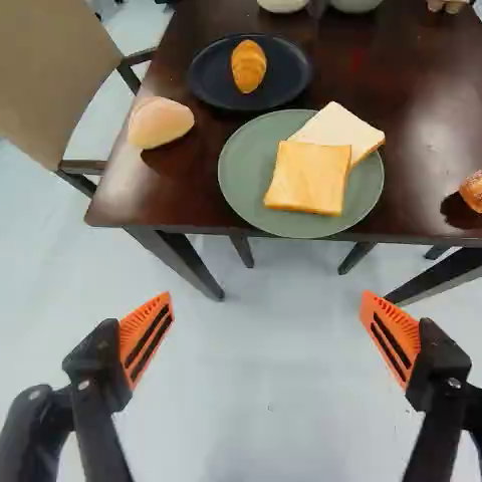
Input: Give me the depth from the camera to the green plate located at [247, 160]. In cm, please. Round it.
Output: ~40cm
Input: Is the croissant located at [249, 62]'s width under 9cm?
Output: Yes
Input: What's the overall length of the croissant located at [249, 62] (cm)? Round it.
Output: ~10cm
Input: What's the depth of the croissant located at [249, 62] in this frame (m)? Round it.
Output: ~0.45m
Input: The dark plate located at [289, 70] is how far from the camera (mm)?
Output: ~492mm
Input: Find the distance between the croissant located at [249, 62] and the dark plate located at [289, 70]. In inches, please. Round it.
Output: ~4in
